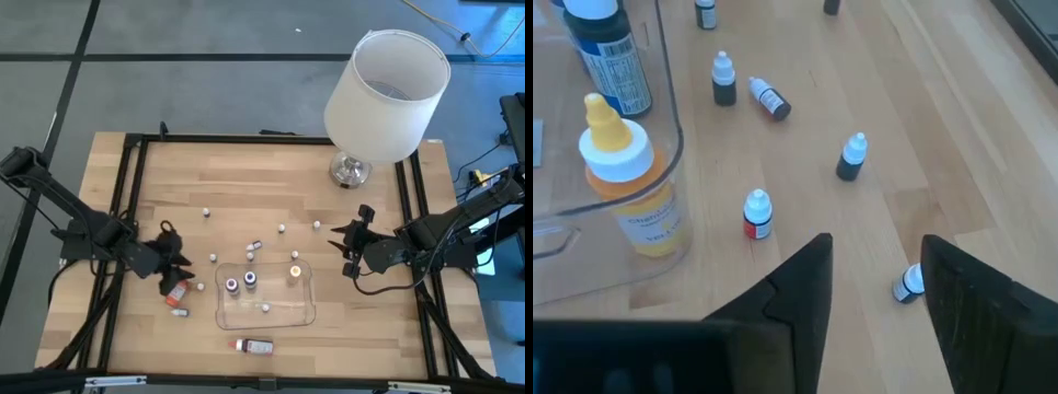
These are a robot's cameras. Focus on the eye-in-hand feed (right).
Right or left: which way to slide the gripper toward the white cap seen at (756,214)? left
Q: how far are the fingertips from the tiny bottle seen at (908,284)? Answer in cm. 13.4 centimeters
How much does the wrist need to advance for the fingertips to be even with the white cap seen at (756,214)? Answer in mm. 112 millimeters
